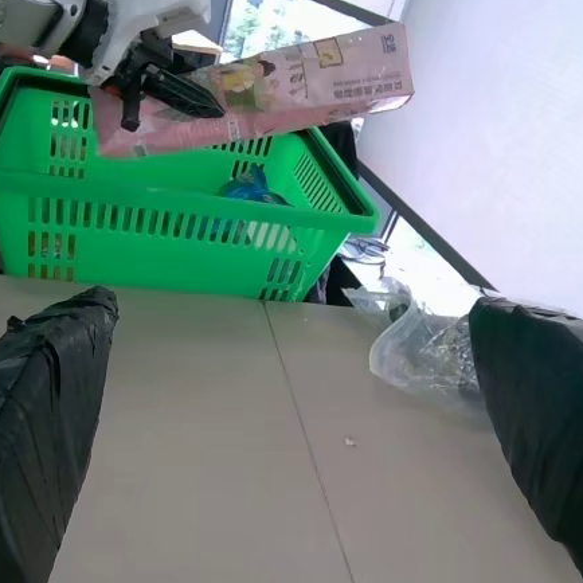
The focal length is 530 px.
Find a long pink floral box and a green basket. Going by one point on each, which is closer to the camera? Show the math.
Long pink floral box: pixel (257, 92), depth ≈ 41.9 cm
Green basket: pixel (157, 239), depth ≈ 53.5 cm
Comparison: 41.9 < 53.5
Closer to the camera: long pink floral box
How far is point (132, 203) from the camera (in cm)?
49.8
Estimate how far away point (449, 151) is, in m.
1.023
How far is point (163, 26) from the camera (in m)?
0.343
